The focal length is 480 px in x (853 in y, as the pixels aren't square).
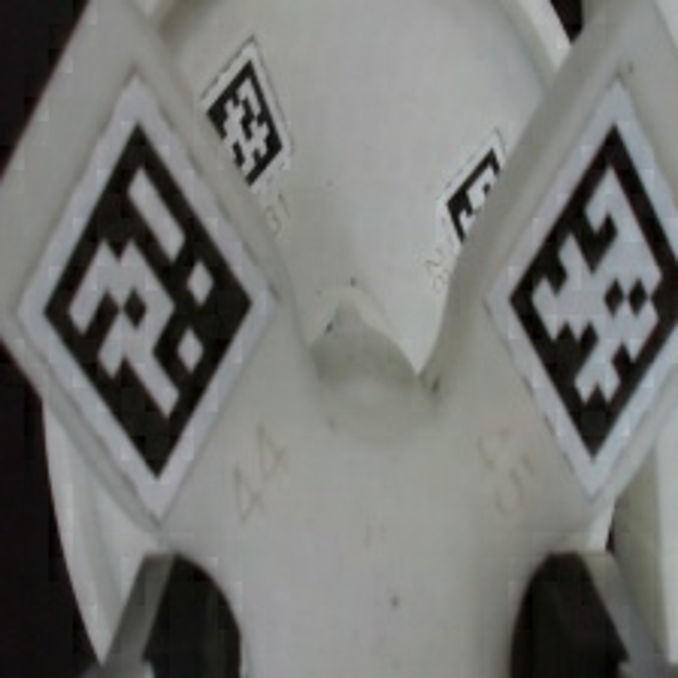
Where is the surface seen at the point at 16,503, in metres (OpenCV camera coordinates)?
(-0.123, 0.036, 0.181)

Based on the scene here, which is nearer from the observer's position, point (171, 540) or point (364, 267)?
point (171, 540)

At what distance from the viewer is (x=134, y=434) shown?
6.4 cm

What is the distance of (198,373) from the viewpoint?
6.4 cm

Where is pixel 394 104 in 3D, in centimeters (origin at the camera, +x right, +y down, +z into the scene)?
(1.8, -4.6, 17.1)

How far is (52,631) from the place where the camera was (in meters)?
0.186

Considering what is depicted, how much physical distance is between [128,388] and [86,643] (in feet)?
0.514

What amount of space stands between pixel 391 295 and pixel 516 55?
0.210 feet

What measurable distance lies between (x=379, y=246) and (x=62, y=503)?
0.394ft

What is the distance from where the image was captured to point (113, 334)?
6.2cm

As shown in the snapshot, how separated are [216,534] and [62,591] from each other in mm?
153

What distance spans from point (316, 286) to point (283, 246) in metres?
0.014

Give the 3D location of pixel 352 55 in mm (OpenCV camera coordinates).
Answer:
(3, -55, 168)

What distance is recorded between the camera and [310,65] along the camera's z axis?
0.168 metres

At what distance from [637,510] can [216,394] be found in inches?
6.81

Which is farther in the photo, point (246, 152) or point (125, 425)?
point (246, 152)

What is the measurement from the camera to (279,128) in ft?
0.555

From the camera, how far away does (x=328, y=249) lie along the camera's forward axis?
17.4 centimetres

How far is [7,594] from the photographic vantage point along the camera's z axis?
0.184m

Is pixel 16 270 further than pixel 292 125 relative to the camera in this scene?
No

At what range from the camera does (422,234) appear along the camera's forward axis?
0.578 ft
